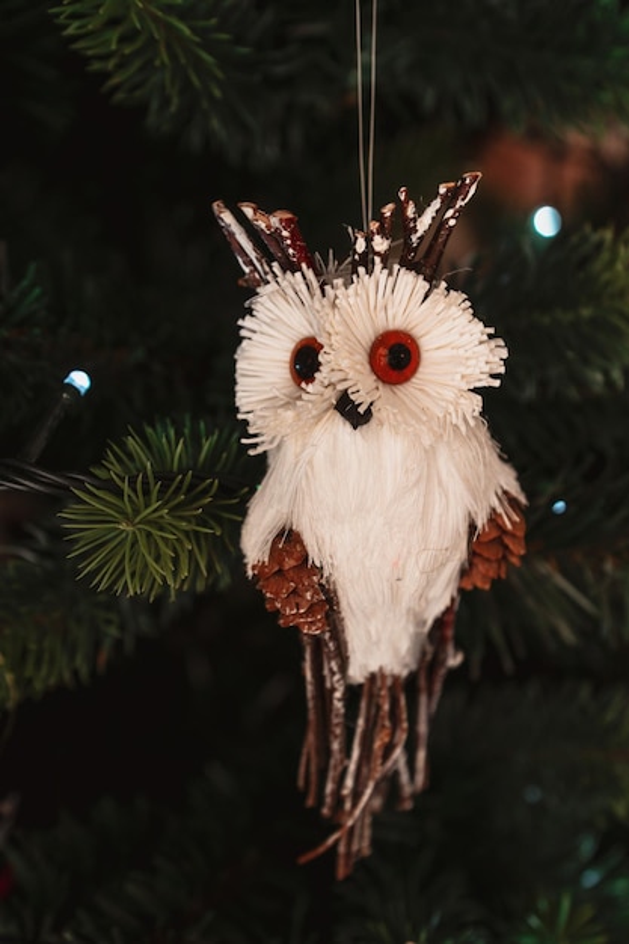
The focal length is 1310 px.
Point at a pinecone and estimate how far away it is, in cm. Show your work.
Position in the image: (293, 585)
Opposite edges: (275, 537), (311, 632)
Size in the image = √((311 − 275)² + (632 − 537)²) = 102 px
True size ≈ 2.4 cm
Depth = focal length × true size ÷ size in the image = 1310 × 2.4 ÷ 102 = 30.8 cm
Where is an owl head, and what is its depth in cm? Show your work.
Position in the image: (356, 327)
Opposite edges: (242, 318), (504, 346)
Size in the image = √((504 − 242)² + (346 − 318)²) = 263 px
True size ≈ 6.0 cm
Depth = focal length × true size ÷ size in the image = 1310 × 6.0 ÷ 263 = 29.9 cm
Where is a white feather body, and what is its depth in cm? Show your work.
Position in the image: (382, 465)
Opposite edges: (352, 284), (403, 673)
Size in the image = √((403 − 352)² + (673 − 284)²) = 392 px
True size ≈ 9.2 cm
Depth = focal length × true size ÷ size in the image = 1310 × 9.2 ÷ 392 = 30.7 cm
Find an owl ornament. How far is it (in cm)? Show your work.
Position in the image: (371, 487)
Opposite edges: (347, 873), (371, 222)
Size in the image = √((371 − 347)² + (873 − 222)²) = 651 px
True size ≈ 15.4 cm
Depth = focal length × true size ÷ size in the image = 1310 × 15.4 ÷ 651 = 31.0 cm
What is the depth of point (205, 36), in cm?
35.2
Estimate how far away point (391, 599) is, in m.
0.32
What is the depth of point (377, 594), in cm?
31.5
